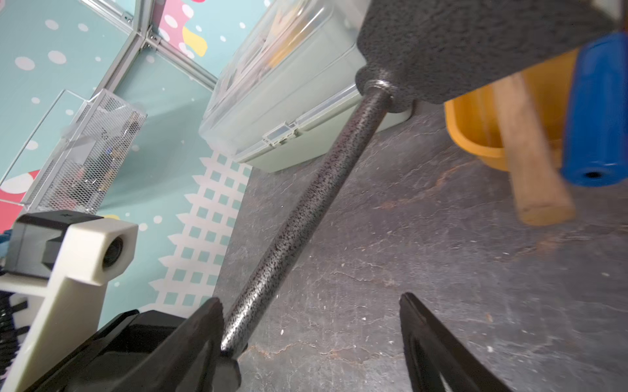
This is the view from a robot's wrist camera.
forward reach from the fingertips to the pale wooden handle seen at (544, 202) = 5.5 centimetres
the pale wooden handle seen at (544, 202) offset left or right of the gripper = right: 14.2 centimetres
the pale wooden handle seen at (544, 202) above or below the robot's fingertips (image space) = above
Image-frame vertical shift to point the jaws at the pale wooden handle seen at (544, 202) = up
